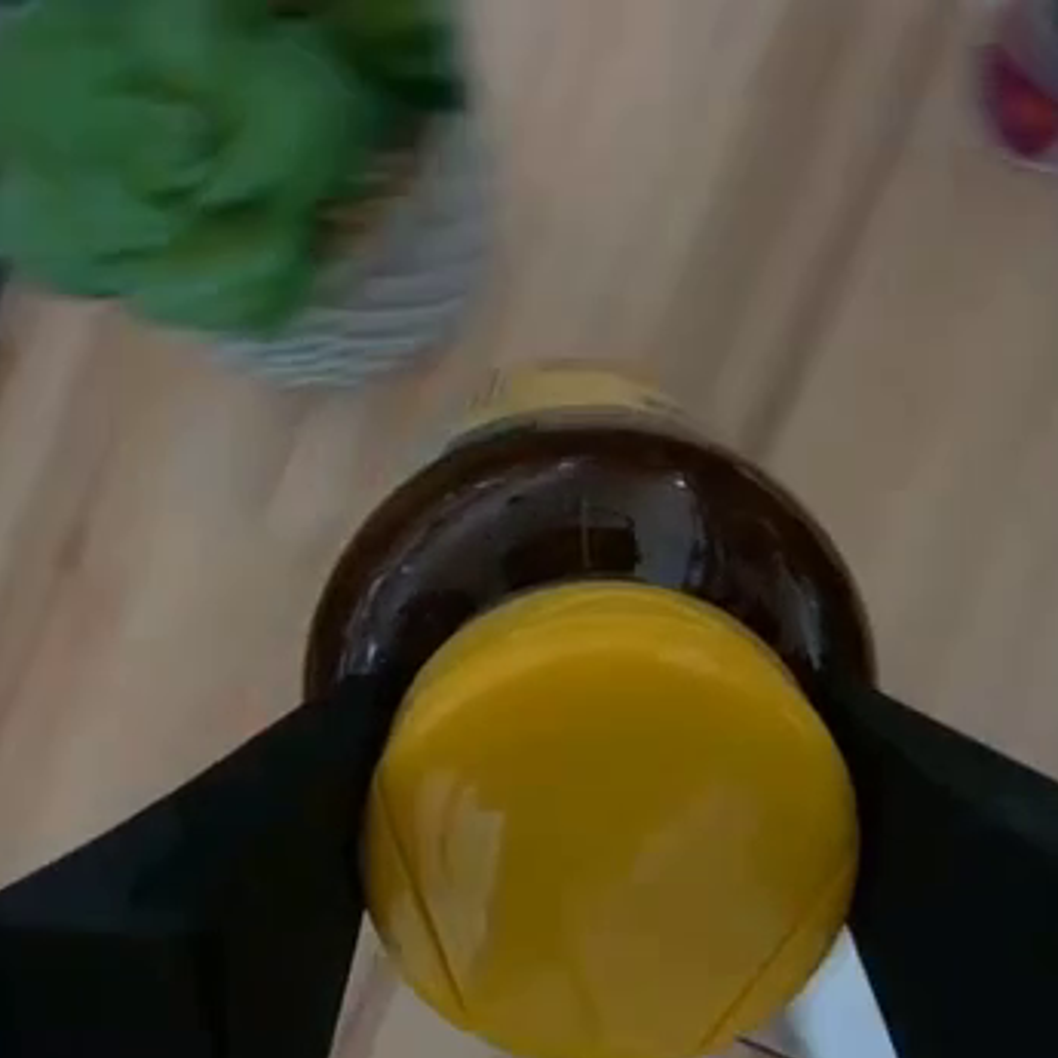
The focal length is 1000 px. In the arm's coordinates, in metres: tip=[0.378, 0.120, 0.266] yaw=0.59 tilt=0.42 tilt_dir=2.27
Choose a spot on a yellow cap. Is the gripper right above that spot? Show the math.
Yellow cap: pixel (611, 832)
Going straight down, the gripper lands at: (610, 735)
Error right in the image ≈ -0.001 m
Error up in the image ≈ -0.007 m
Image right, in the arm's axes = (cos(yaw), sin(yaw)) = (cos(0.59), sin(0.59)) = (0.831, 0.556)
Image up, in the arm's axes = (-sin(yaw), cos(yaw)) = (-0.556, 0.831)
Move = error right × image right + error up × image up = -0.001 × (0.831, 0.556) + (-0.007) × (-0.556, 0.831) = (0.003, -0.006) m
Target = tip + move = (0.378, 0.120) + (0.003, -0.006) = (0.381, 0.114) m
Distance to move = √(0.003² + (-0.006)²) = 0.007 m
Lined up (within 0.02 m)? 0.007 < 0.02, so yes
